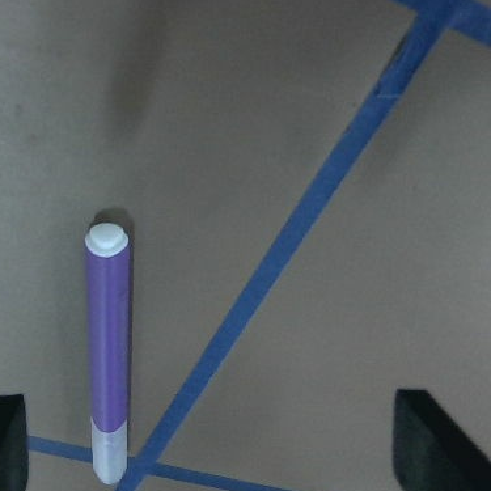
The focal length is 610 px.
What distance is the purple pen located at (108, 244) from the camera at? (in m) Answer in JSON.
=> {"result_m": 0.211}
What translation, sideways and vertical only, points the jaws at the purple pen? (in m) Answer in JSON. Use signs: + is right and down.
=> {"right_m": -0.031, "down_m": -0.032}
